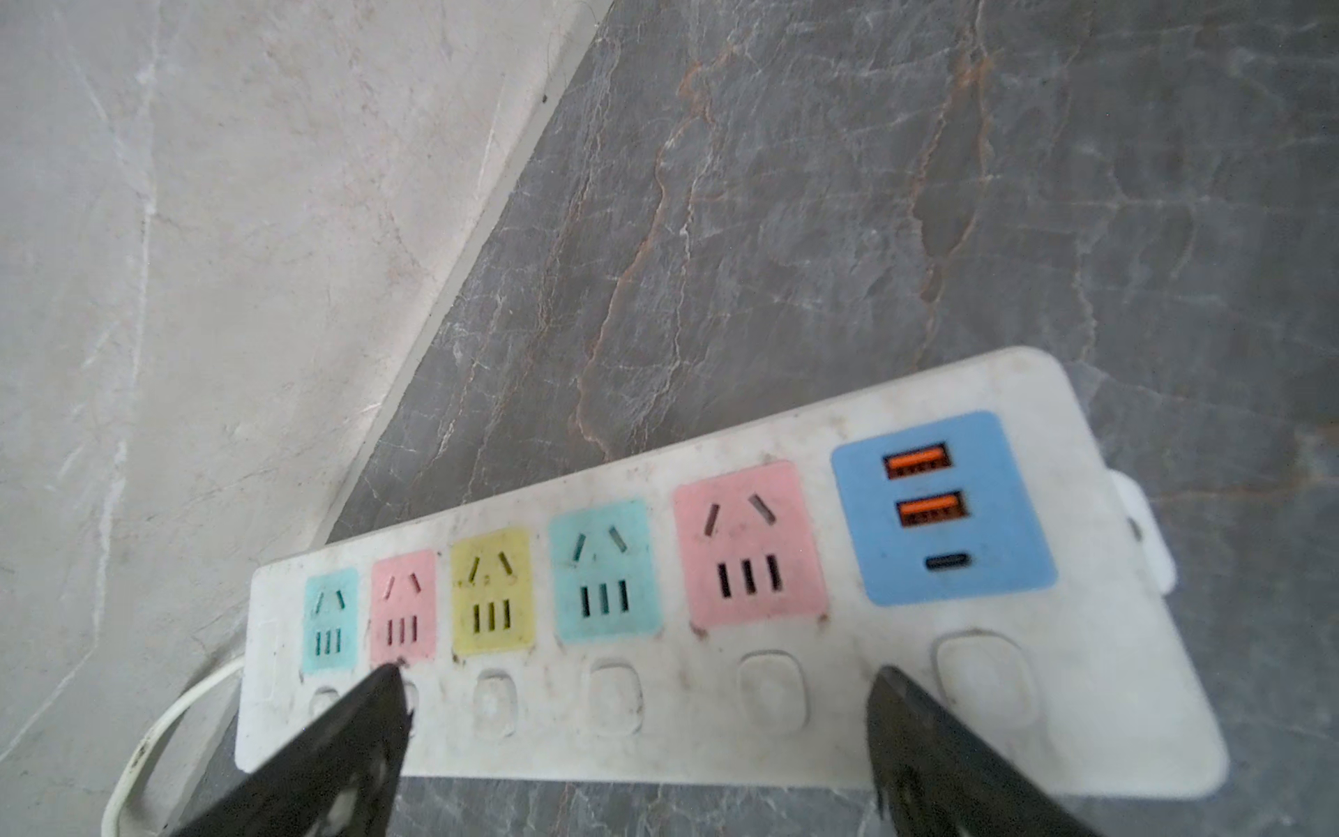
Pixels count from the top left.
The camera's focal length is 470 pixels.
**How long is it, the power strip? [centimeters] Round it. Reply in plain English.**
Judging from the image, the power strip is about 24 cm long.

